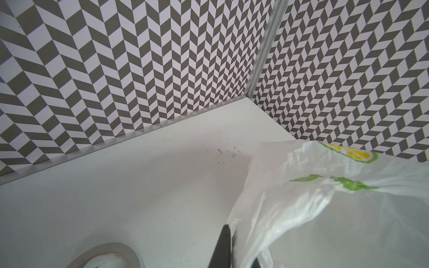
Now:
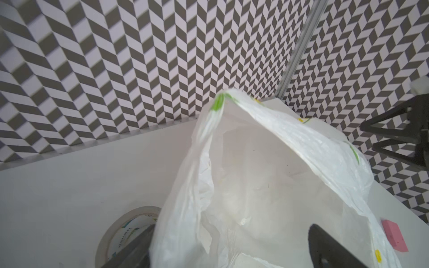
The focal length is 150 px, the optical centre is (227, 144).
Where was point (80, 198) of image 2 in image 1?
[65, 238]
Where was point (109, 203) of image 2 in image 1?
[95, 239]
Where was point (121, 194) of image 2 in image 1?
[108, 227]
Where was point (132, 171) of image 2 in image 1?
[117, 201]
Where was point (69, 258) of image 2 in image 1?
out of view
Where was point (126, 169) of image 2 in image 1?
[111, 200]
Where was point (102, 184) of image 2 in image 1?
[87, 219]
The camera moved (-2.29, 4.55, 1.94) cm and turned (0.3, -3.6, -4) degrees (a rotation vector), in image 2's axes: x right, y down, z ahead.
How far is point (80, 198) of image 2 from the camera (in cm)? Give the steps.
Same point in image 1: (65, 238)
Lens distortion: small, but non-square pixels can throw off triangulation
Depth by eye: about 25.2 cm
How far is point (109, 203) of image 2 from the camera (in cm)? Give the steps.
Same point in image 1: (95, 239)
Lens distortion: small, but non-square pixels can throw off triangulation
Depth by eye: about 25.8 cm
